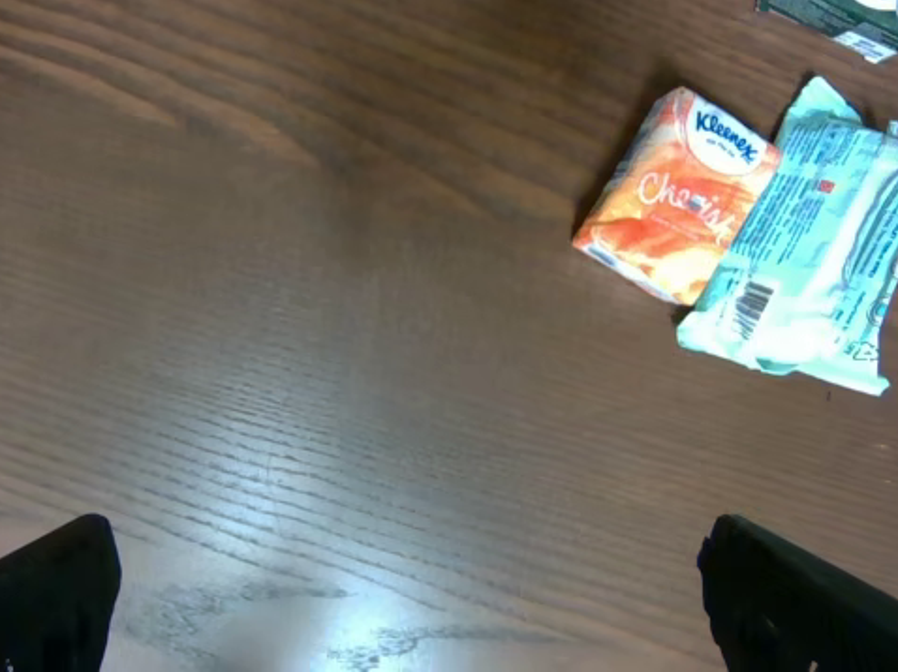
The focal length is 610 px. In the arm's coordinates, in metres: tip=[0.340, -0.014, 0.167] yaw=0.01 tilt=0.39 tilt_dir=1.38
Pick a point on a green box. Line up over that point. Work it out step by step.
Green box: pixel (878, 25)
Where the gripper would land: (368, 384)
Offset right in the picture: about 0.209 m
Offset up in the picture: about 0.151 m
Picture right, in the arm's axes = (cos(yaw), sin(yaw)) = (cos(0.01), sin(0.01)) = (1.000, 0.010)
Picture up, in the arm's axes = (-sin(yaw), cos(yaw)) = (-0.010, 1.000)
Move = offset right * picture right + offset up * picture up = 0.209 * (1.000, 0.010) + 0.151 * (-0.010, 1.000) = (0.207, 0.153) m
New position = tip + move = (0.340, -0.014) + (0.207, 0.153) = (0.547, 0.139) m
Distance to move = sqrt(0.207^2 + 0.153^2) = 0.257 m
Already lined up (within 0.02 m)? 0.257 >= 0.02, so no
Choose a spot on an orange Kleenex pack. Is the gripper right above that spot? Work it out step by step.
Orange Kleenex pack: pixel (686, 186)
Where the gripper would land: (368, 384)
Offset right in the picture: about 0.125 m
Offset up in the picture: about 0.083 m
Picture right, in the arm's axes = (cos(yaw), sin(yaw)) = (cos(0.01), sin(0.01)) = (1.000, 0.010)
Picture up, in the arm's axes = (-sin(yaw), cos(yaw)) = (-0.010, 1.000)
Move = offset right * picture right + offset up * picture up = 0.125 * (1.000, 0.010) + 0.083 * (-0.010, 1.000) = (0.124, 0.084) m
New position = tip + move = (0.340, -0.014) + (0.124, 0.084) = (0.464, 0.070) m
Distance to move = sqrt(0.124^2 + 0.084^2) = 0.150 m
Lined up (within 0.02 m)? 0.150 >= 0.02, so no
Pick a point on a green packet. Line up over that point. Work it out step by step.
Green packet: pixel (786, 316)
Where the gripper would land: (368, 384)
Offset right in the picture: about 0.170 m
Offset up in the picture: about 0.031 m
Picture right, in the arm's axes = (cos(yaw), sin(yaw)) = (cos(0.01), sin(0.01)) = (1.000, 0.010)
Picture up, in the arm's axes = (-sin(yaw), cos(yaw)) = (-0.010, 1.000)
Move = offset right * picture right + offset up * picture up = 0.170 * (1.000, 0.010) + 0.031 * (-0.010, 1.000) = (0.170, 0.033) m
New position = tip + move = (0.340, -0.014) + (0.170, 0.033) = (0.510, 0.019) m
Distance to move = sqrt(0.170^2 + 0.033^2) = 0.173 m
Already lined up (within 0.02 m)? 0.173 >= 0.02, so no
